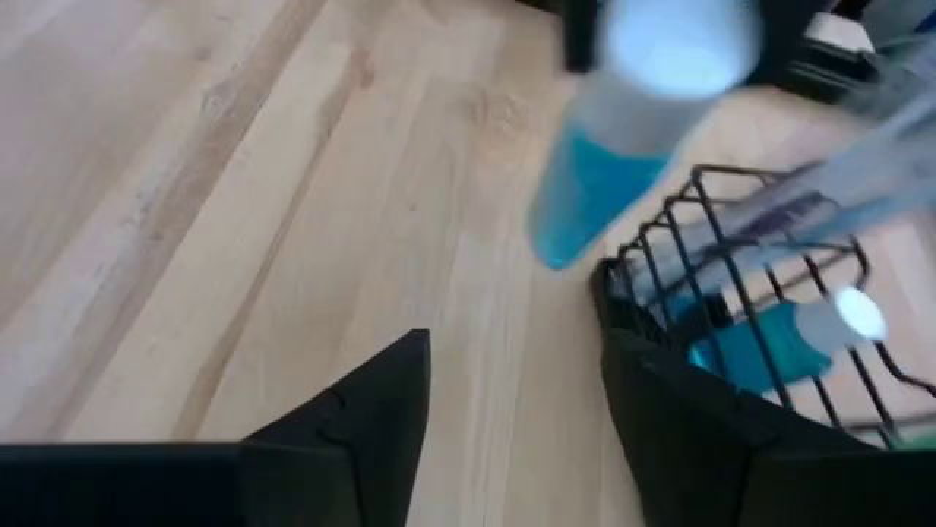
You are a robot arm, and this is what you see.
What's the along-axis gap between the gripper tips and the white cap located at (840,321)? It's 0.067 meters.
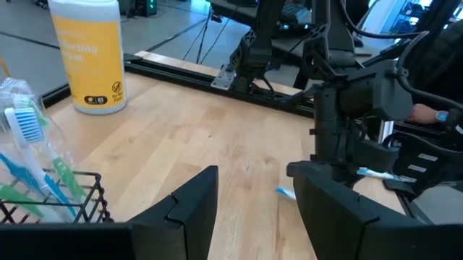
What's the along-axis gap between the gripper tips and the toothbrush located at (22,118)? It's 0.059 meters.
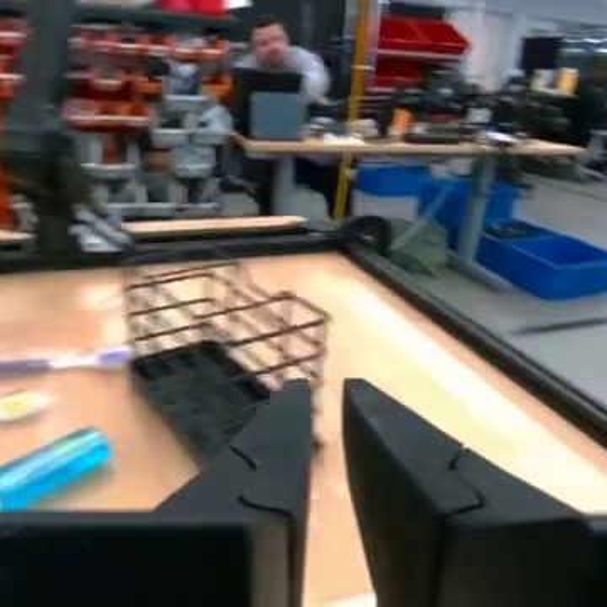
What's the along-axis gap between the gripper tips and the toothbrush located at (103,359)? It's 0.316 meters.
